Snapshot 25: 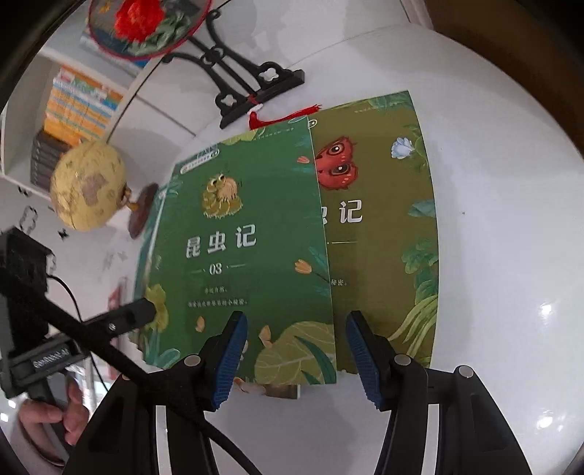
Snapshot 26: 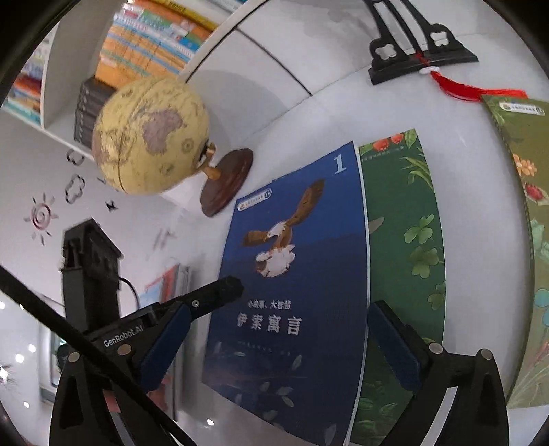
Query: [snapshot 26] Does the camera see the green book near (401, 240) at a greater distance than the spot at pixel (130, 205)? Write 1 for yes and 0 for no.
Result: 0
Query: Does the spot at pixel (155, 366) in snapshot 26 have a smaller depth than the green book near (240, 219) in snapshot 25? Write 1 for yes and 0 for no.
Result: 1
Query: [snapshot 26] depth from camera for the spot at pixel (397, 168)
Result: 129 millimetres.
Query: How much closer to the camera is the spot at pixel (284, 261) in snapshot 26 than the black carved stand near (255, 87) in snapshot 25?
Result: 93 millimetres.
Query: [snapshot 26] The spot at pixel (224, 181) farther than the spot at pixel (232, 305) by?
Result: 120 millimetres.
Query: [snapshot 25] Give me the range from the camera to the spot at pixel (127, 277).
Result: 386 millimetres.
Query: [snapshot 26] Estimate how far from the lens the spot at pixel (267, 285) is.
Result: 172 millimetres.
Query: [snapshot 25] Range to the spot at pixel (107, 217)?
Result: 336 millimetres.
